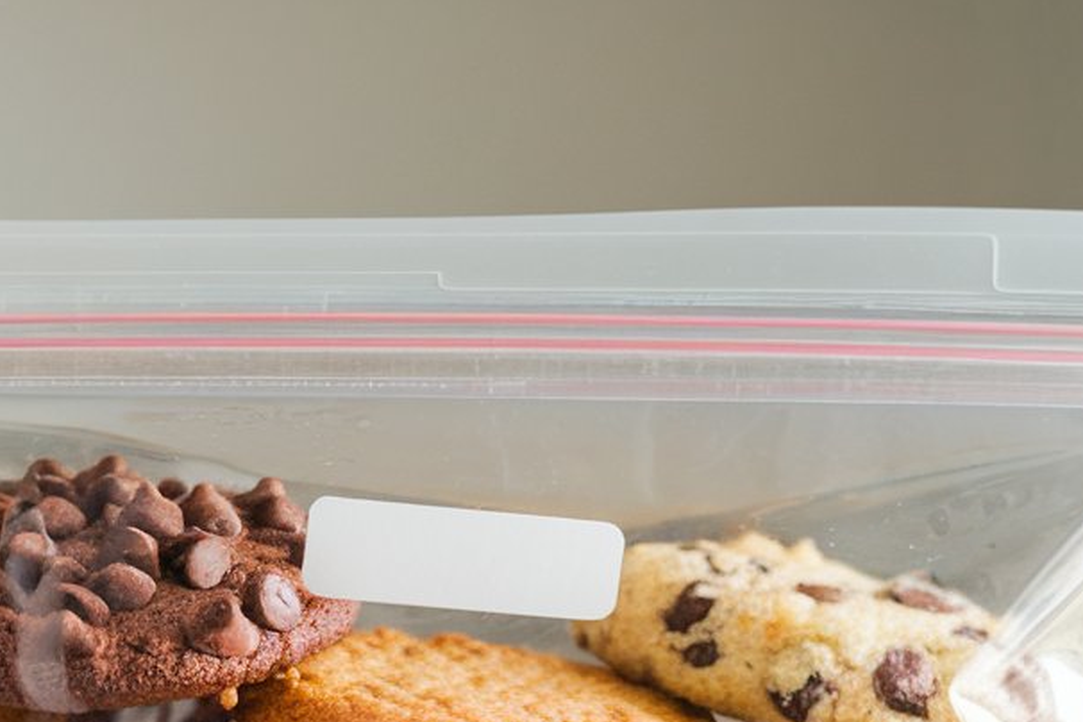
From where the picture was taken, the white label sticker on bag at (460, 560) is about 62.0 cm away.
